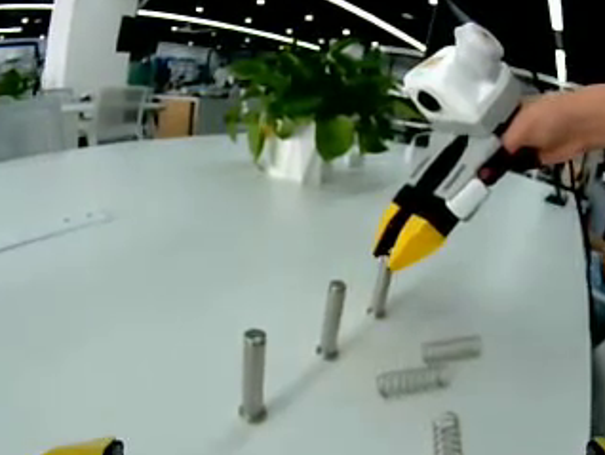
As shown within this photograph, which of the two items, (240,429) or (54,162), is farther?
(54,162)

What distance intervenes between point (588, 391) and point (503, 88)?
0.256 m

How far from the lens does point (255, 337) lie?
196mm

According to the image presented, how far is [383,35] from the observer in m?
5.933

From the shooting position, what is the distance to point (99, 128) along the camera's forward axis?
2861 mm

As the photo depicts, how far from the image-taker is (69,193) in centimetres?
58.8

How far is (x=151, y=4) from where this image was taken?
18.478 ft

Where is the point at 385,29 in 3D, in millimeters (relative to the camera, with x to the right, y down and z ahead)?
(1231, -3205, 5810)

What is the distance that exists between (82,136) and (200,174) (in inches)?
105.68

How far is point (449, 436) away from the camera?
0.681 ft

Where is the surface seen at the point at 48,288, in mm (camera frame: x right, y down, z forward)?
(-237, 48, 316)

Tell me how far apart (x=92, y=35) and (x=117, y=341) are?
5787mm

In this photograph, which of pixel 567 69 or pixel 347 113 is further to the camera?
pixel 567 69

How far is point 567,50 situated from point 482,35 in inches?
247.15

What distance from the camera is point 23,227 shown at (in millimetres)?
438

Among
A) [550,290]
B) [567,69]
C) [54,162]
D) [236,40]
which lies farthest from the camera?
[236,40]

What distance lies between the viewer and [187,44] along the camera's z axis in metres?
6.058

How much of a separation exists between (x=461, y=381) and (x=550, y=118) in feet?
0.704

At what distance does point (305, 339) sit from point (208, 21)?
22.298 feet

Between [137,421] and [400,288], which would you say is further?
[400,288]

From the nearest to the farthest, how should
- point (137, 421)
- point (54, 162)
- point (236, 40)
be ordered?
1. point (137, 421)
2. point (54, 162)
3. point (236, 40)

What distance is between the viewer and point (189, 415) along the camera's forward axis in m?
0.209

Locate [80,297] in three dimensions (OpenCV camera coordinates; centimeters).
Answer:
(-19.6, 5.5, 31.0)
